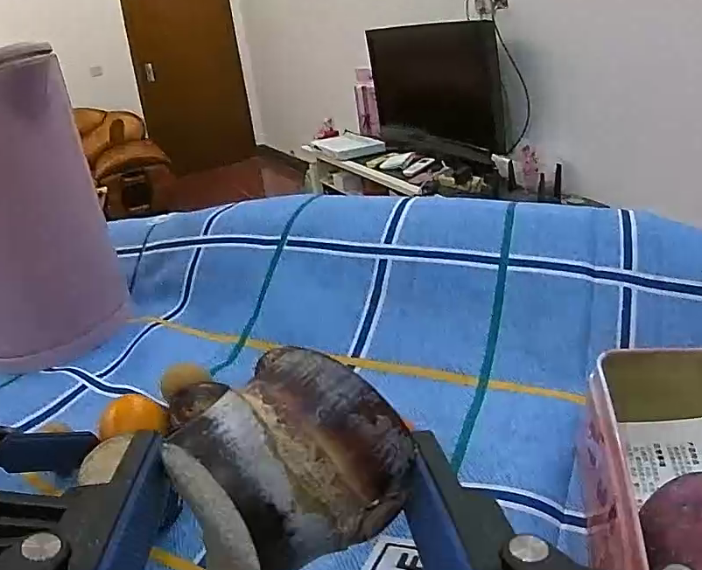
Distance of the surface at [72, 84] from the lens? It's roughly 12.1 feet from the lens.
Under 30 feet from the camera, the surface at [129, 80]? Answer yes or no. yes
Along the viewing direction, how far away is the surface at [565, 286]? Approximately 1.0 feet.
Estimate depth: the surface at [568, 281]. It's 1.0 feet away.
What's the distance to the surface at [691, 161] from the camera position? Roughly 3.9 feet.
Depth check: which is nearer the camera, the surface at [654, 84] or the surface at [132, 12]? The surface at [654, 84] is closest.
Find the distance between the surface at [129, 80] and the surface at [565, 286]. Somewhere around 14.5 feet.
